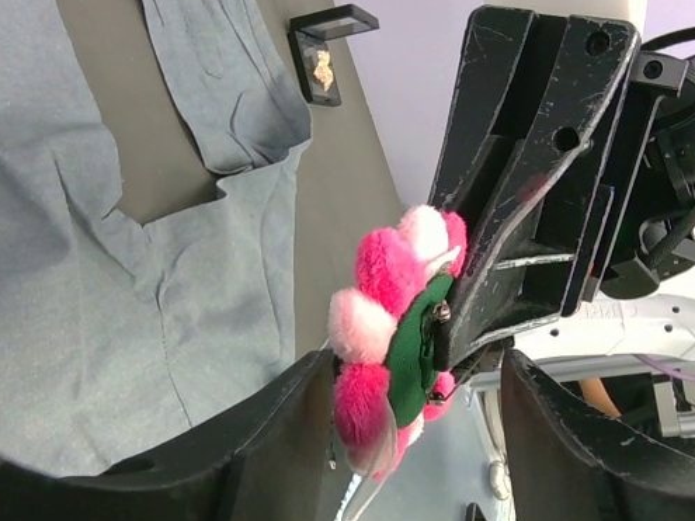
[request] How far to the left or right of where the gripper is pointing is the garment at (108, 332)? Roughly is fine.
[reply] 16 centimetres left
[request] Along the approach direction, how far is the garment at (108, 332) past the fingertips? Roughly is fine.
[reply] 9 centimetres
